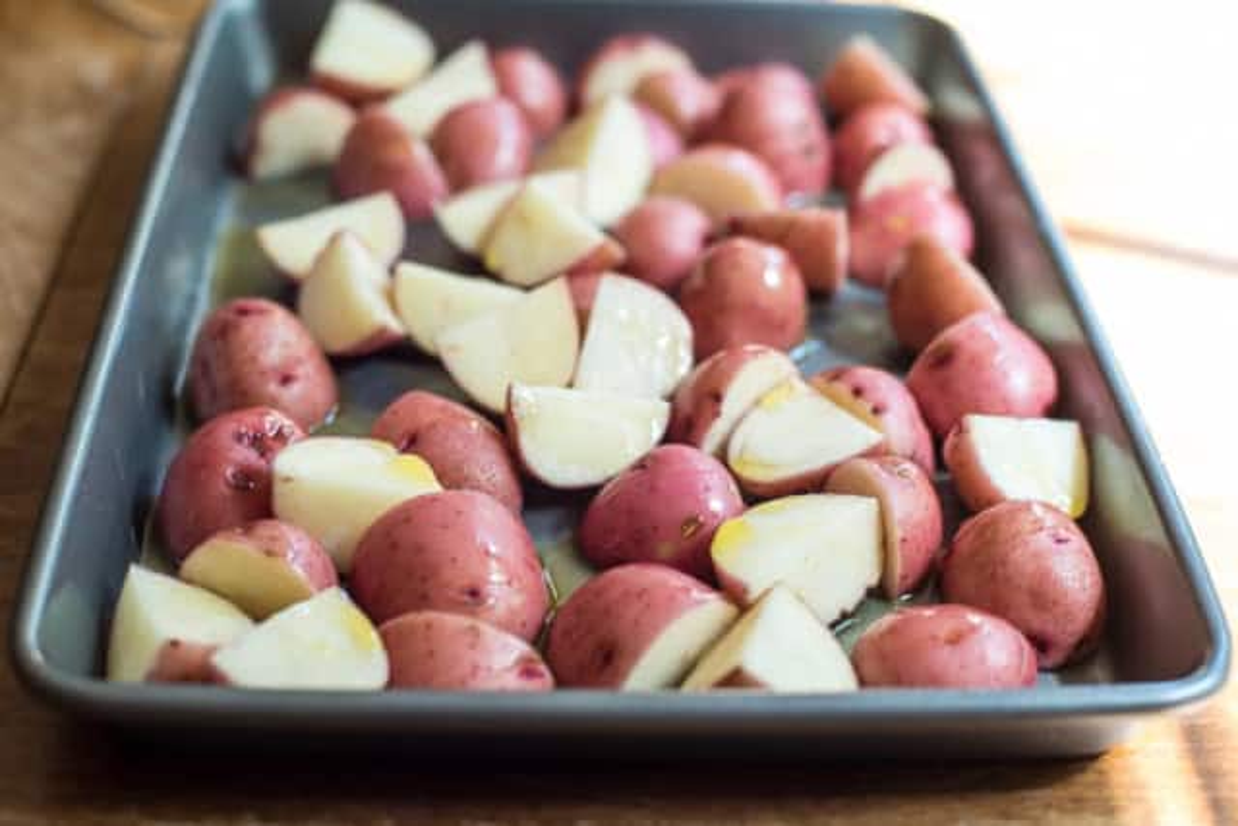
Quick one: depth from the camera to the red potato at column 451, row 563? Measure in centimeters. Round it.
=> 60cm
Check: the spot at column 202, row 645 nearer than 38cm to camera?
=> no
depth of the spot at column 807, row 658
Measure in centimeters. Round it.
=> 58cm
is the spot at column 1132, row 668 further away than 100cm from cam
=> no
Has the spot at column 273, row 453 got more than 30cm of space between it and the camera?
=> yes
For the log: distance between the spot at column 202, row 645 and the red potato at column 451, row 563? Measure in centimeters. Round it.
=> 6cm
